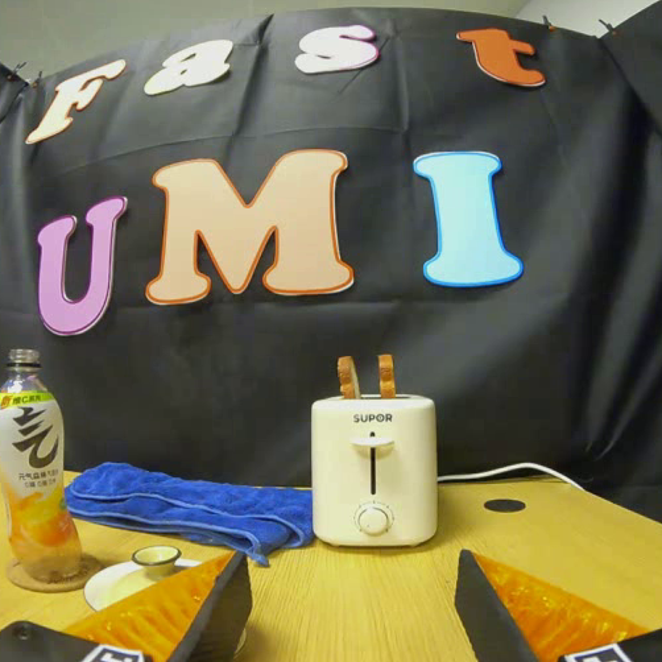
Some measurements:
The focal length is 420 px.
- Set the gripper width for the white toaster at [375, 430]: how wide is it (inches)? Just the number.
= 5.1
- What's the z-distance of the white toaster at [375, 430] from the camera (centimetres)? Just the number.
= 41.6
